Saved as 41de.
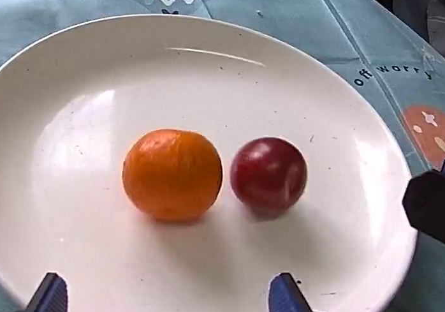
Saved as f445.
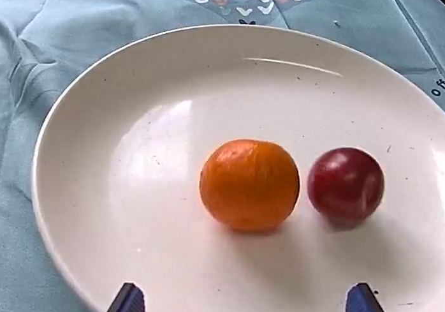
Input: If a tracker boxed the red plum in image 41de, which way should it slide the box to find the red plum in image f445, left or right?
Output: right
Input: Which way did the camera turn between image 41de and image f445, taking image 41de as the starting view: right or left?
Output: left
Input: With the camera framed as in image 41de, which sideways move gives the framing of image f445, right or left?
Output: left
